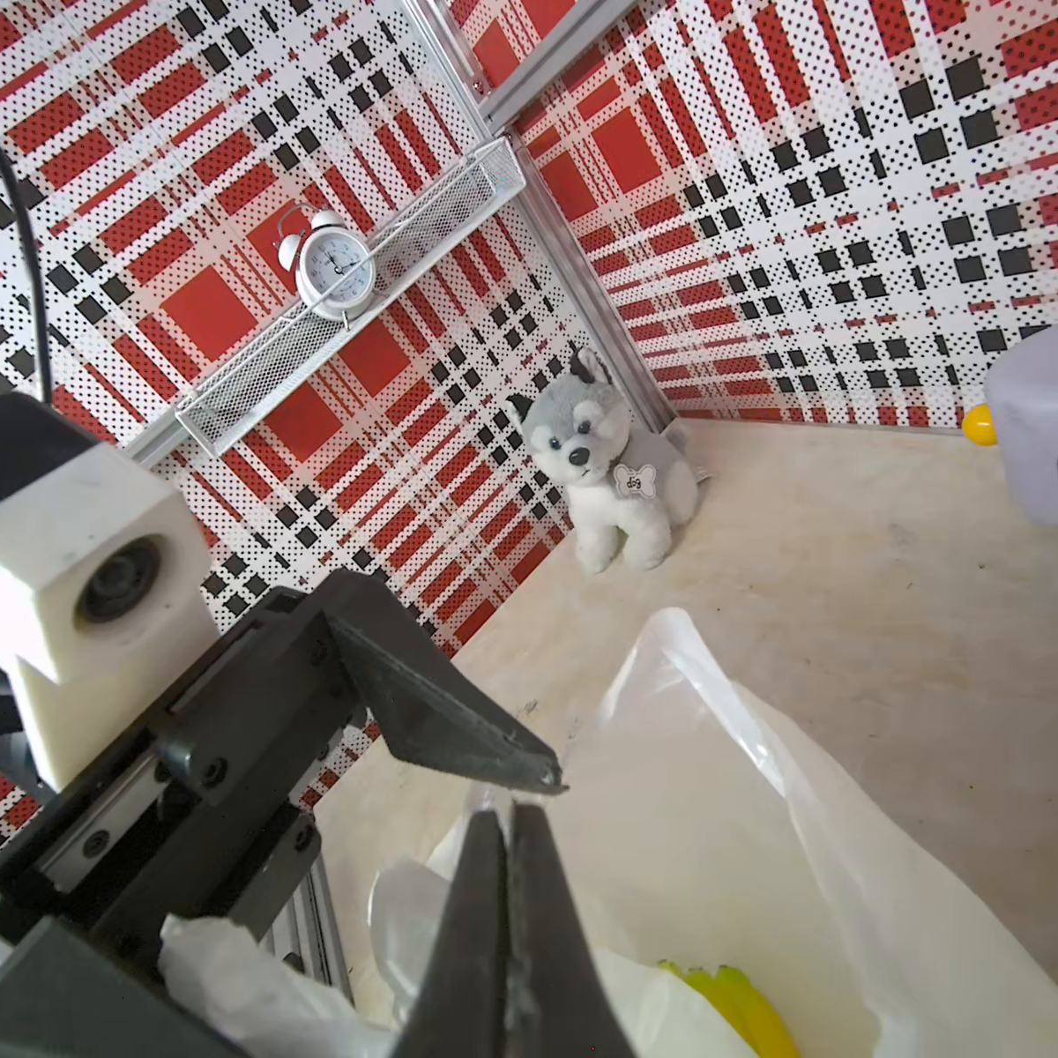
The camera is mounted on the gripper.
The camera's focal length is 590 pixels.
[request] When the clock seen at (x=329, y=255) is spotted before the dog seen at (x=622, y=475) during a straight side-to-side glance across the photo, toward which side, left or right, is the glance moving?
[reply] Right.
[request] If I exchange the positions of the dog seen at (x=622, y=475) and the clock seen at (x=329, y=255), which way does the dog seen at (x=622, y=475) travel in this photo, left or right?
[reply] Left.
